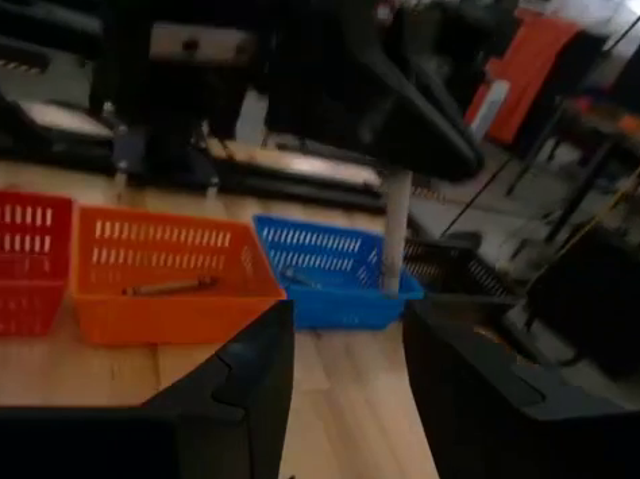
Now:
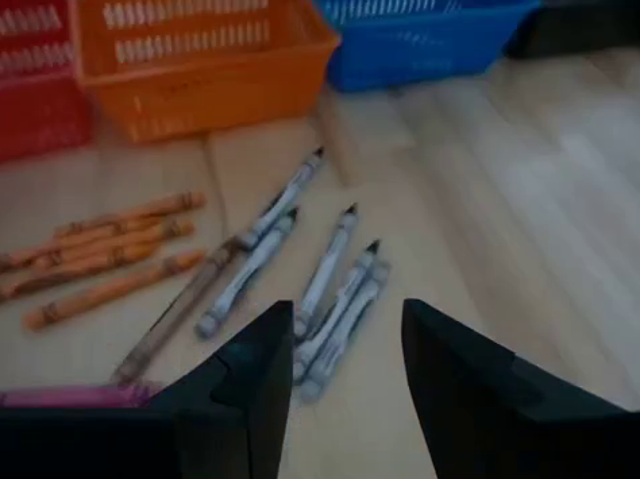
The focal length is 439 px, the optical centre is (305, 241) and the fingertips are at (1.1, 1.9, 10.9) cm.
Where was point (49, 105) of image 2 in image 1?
[23, 301]
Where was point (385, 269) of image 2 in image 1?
out of view
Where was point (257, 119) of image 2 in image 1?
[202, 340]
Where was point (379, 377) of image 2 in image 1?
out of view
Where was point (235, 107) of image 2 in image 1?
[189, 329]
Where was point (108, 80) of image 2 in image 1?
[95, 298]
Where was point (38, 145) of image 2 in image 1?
out of view
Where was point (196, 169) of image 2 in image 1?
[143, 375]
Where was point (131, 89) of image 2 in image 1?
[111, 307]
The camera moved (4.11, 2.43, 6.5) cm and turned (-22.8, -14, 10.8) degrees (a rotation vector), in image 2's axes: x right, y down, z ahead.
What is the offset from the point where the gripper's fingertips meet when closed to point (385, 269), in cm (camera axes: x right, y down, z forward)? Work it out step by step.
Same point in image 1: out of view, so can't triangulate
Estimated depth: about 23.7 cm
Right of the camera = (x - centre x) * depth / focal length = (385 - 305) * 23.7 / 439 = 4.3 cm
Down from the camera = (y - centre y) * depth / focal length = (269 - 241) * 23.7 / 439 = 1.5 cm
From the fingertips = (right, down, depth) - fingertips = (4.3, 1.5, 23.7) - (1.1, 1.9, 10.9) = (3.2, -0.4, 12.8) cm
Between the fingers? no
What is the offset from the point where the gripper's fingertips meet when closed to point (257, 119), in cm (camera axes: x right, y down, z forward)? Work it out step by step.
Same point in image 1: (202, 340)
Lens distortion: small
With the camera's turn undone = (202, 340) rotated by (22.8, 14, -10.8) degrees = (316, 170)
Disparity in x = 316 - 257 = 59 px
Pixels from centre = 316 - 305 = 11 px
Depth = (focal length * move right - pixels from centre * move ahead) / disparity = (439 * 4.11 - 11 * 6.5) / 59 = (1804.29 - 71.5) / 59 = 1732.79 / 59 = 29.4 cm
Right of the camera = (x - centre x) * depth / focal length = (257 - 305) * 29.4 / 439 = -3.2 cm
Down from the camera = (y - centre y) * depth / focal length = (119 - 241) * 29.4 / 439 = -8.2 cm
From the fingertips = (right, down, depth) - fingertips = (-3.2, -8.2, 29.4) - (1.1, 1.9, 10.9) = (-4.3, -10.1, 18.5) cm
Between the fingers? no
